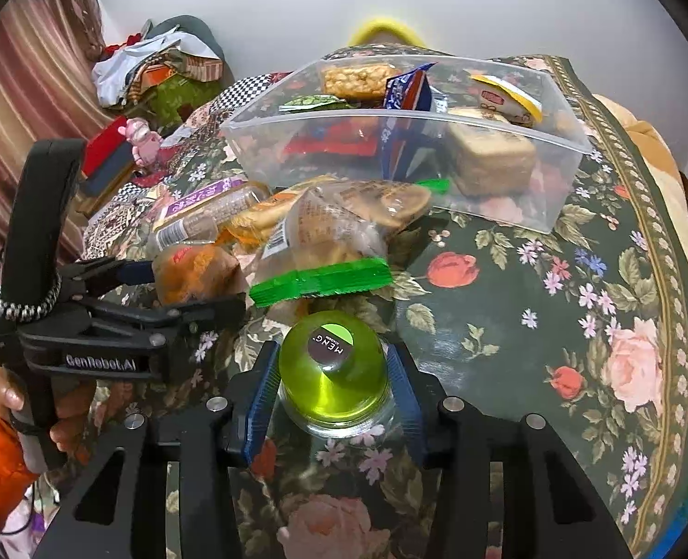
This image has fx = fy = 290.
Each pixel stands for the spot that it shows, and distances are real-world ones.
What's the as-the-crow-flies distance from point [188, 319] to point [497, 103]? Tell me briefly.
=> Best guess: 25.2 centimetres.
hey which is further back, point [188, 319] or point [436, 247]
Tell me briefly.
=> Point [436, 247] lies farther out.
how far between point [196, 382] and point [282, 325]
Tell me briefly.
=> Somewhere around 6.4 centimetres.
